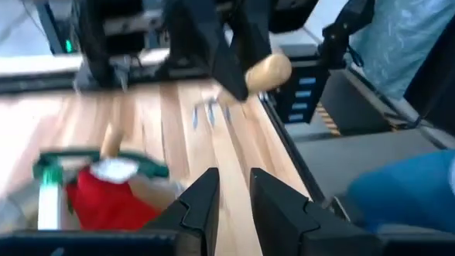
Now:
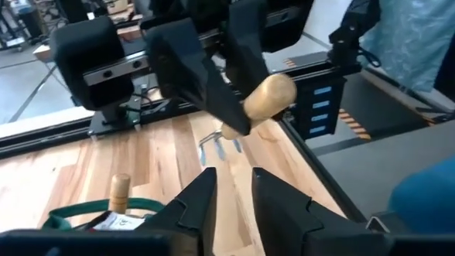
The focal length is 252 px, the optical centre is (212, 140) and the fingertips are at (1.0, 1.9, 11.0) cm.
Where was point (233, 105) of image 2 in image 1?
[235, 74]
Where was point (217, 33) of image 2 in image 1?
[231, 7]
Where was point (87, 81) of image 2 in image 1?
[104, 29]
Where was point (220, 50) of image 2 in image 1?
[230, 24]
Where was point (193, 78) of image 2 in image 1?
[204, 44]
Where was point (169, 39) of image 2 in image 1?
[189, 3]
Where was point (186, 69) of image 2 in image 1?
[199, 35]
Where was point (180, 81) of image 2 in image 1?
[191, 45]
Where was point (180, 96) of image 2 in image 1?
[188, 59]
